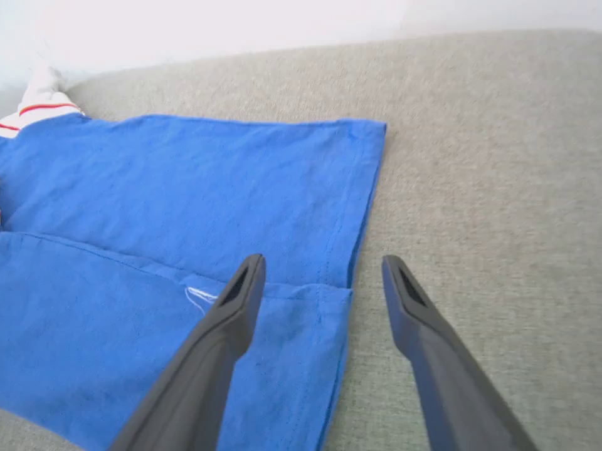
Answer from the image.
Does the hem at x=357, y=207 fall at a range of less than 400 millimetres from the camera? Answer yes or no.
yes

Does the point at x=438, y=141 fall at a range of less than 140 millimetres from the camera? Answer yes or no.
no

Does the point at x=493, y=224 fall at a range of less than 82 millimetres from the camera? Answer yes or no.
no

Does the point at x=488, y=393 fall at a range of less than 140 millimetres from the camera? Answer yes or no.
yes

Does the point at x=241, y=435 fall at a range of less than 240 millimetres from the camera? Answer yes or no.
yes

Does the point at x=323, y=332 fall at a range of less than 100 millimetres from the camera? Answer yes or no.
no

